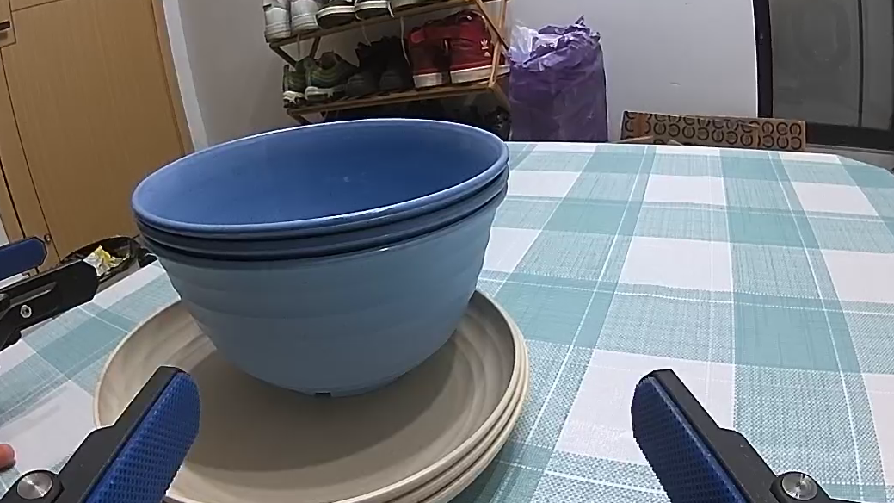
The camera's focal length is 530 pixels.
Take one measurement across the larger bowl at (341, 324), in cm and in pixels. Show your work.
Real size ≈ 10.8 cm
Edges: (201, 328), (471, 293)
Apparent size = √((471 - 201)² + (328 - 293)²) = 272 px
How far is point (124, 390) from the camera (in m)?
0.22
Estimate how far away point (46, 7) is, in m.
1.51
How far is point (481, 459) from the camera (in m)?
0.17
